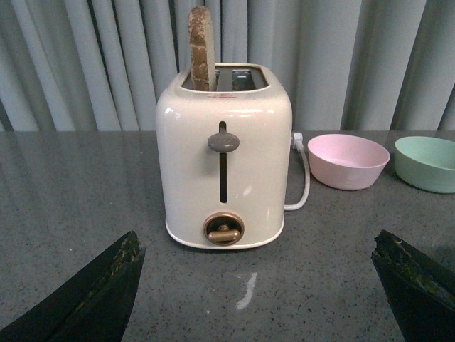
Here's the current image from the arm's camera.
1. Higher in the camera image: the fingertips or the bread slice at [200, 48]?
the bread slice at [200, 48]
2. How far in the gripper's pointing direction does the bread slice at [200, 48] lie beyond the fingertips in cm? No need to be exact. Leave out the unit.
23
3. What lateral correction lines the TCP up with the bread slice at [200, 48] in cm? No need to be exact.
3 to the left
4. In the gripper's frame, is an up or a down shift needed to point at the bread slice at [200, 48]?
up
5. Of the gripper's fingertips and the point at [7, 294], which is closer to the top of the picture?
the gripper's fingertips
